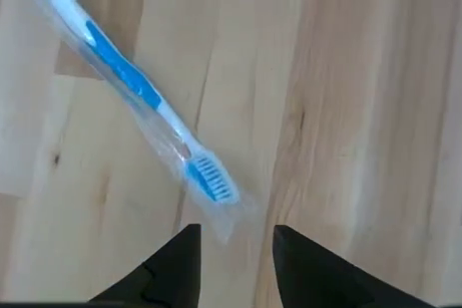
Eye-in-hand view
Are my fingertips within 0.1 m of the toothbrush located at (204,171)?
Yes

